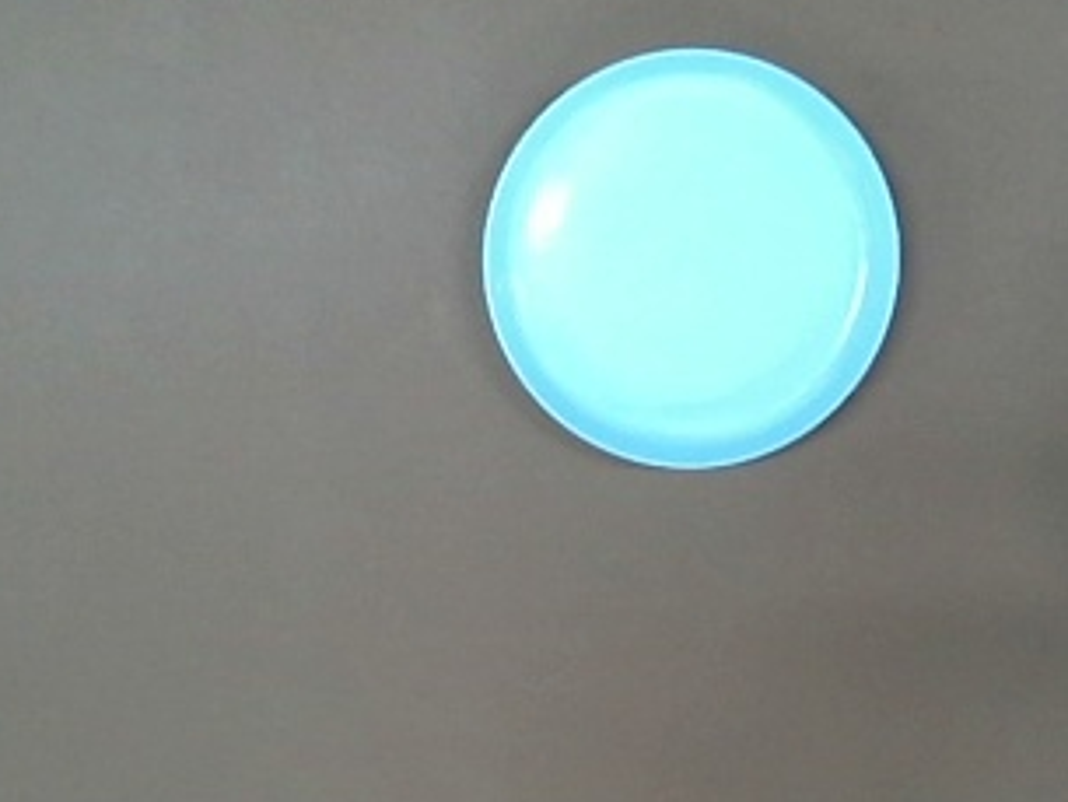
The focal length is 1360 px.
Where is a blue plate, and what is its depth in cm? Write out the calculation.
Location: (691, 257)
Edge pixels: (481, 259), (901, 259)
Size in pixels = 901 - 481 = 420 px
True size: about 18.9 cm
Depth = focal length * true size / size in pixels = 1360 * 18.9 / 420 = 61.2 cm
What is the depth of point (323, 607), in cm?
65.3
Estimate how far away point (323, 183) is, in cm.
62.6
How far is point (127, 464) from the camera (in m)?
0.65
